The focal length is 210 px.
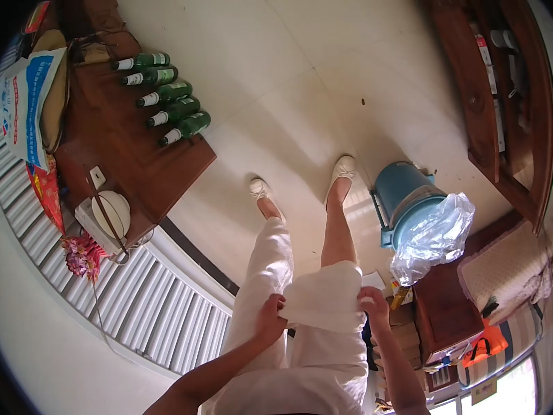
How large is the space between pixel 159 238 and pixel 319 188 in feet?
2.610

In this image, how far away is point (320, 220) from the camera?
0.935m

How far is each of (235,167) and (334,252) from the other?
524 millimetres

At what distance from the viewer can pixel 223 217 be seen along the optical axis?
3.821ft

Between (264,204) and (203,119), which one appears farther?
(264,204)

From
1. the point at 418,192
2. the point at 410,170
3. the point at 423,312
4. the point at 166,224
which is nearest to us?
the point at 418,192

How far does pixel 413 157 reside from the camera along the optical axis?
0.707m

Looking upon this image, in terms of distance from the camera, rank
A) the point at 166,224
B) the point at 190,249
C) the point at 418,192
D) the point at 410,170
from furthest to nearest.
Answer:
the point at 190,249, the point at 166,224, the point at 410,170, the point at 418,192

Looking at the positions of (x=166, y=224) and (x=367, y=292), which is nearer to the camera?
(x=367, y=292)

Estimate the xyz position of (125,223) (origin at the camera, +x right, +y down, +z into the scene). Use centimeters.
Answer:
(-35.5, 3.7, 40.6)

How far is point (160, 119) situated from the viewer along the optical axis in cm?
52.5

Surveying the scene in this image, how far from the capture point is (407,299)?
3.446 ft

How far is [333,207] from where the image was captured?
743 millimetres

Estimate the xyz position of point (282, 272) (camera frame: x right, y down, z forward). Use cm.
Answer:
(1.8, 22.4, 70.6)

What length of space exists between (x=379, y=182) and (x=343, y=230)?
0.955 feet

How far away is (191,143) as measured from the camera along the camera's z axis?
699 mm

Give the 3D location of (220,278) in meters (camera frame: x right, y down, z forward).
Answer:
(-0.345, 0.430, 1.223)

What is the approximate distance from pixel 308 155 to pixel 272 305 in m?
0.543

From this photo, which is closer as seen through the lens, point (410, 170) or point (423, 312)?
point (410, 170)

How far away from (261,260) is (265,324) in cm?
27.8

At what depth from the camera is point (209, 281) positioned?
1.109 meters

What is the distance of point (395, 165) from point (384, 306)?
55.9 cm

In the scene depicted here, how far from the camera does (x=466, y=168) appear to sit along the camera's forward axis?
2.161ft
